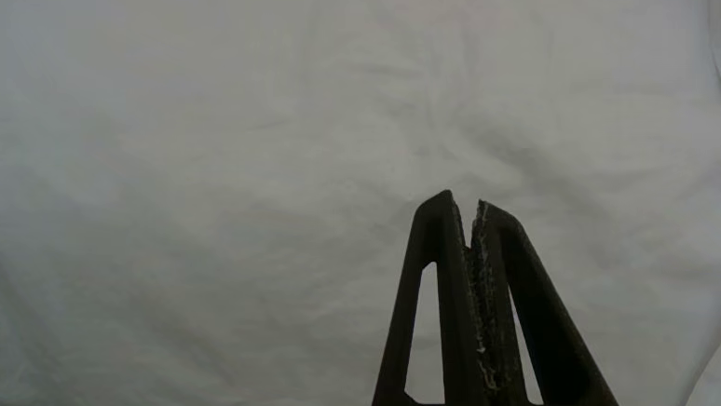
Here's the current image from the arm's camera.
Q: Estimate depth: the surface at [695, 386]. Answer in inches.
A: ~11.7 in.
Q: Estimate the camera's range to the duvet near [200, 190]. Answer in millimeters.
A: ~322 mm.
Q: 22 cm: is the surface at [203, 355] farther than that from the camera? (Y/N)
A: Y.
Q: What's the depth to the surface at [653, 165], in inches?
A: ~11.8 in.
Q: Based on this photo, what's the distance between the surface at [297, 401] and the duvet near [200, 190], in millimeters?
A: ~133 mm.
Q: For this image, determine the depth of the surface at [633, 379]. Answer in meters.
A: ~0.309 m.
